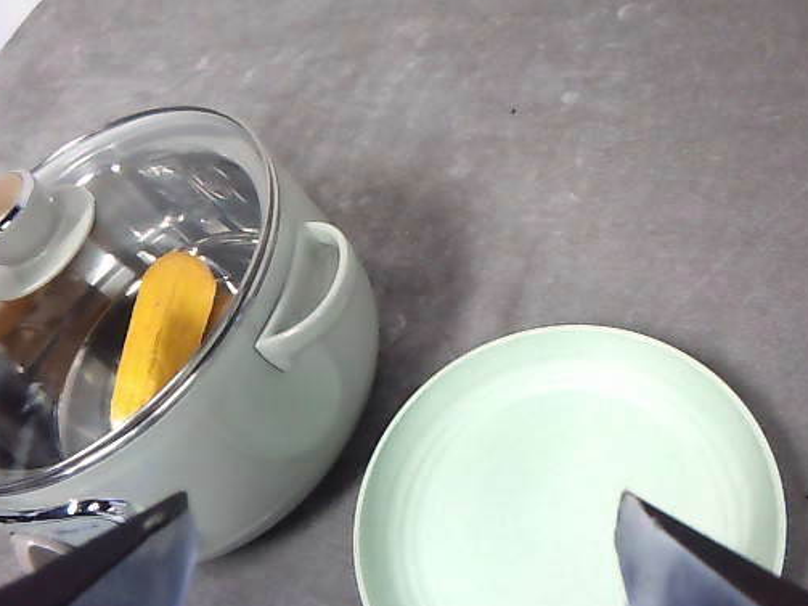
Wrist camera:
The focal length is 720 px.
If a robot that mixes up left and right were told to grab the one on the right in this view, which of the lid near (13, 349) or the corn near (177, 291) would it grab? The lid.
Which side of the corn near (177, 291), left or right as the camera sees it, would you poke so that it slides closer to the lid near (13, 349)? Right.
